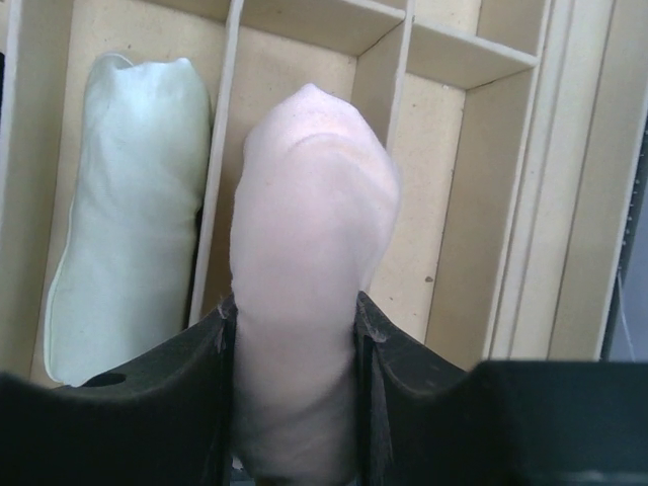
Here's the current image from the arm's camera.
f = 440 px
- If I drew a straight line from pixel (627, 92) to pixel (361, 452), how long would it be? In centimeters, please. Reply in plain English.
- A string stretched from pixel (627, 92) to pixel (361, 452) would measure 17.0cm.
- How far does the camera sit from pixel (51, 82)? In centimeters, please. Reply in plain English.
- Measured from the camera, pixel (51, 82) is 14.5cm away.
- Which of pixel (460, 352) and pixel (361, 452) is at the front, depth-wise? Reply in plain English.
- Out of pixel (460, 352) and pixel (361, 452), closest to the camera is pixel (361, 452).
